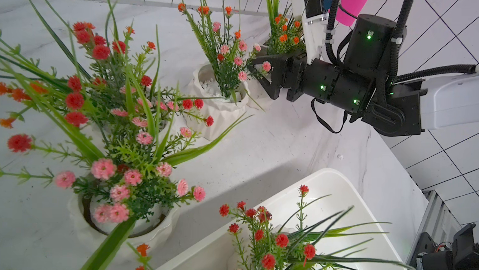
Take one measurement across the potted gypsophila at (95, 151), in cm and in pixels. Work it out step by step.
Actual size: about 15.3 cm
Edges: (93, 247), (98, 34)
Apparent size = sqrt((98 - 93)^2 + (247 - 34)^2) = 213 px
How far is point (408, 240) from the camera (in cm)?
49.3
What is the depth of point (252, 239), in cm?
18.3
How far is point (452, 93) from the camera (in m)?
0.244
